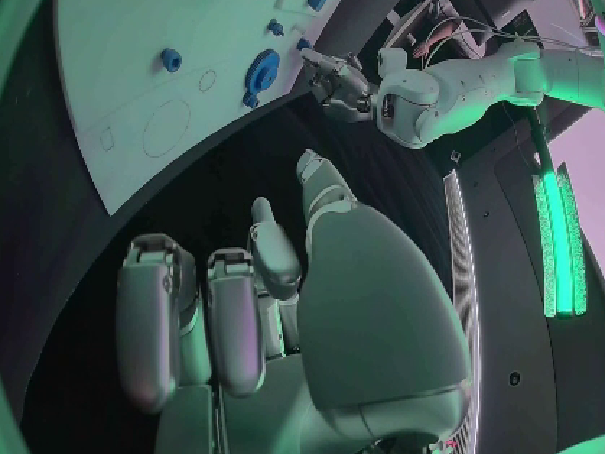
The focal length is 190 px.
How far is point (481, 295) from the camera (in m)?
1.131
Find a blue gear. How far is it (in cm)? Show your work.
Position in the image: (262, 73)
Edges: (243, 101), (276, 52)
Apparent span = √((276 - 243)² + (101 - 52)²) = 59 px
Actual span ≈ 7.8 cm
Depth = focal length · actual span / apparent span = 190 · 7.8 / 59 = 25.1 cm
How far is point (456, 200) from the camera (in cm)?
195.5
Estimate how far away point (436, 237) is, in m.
1.444
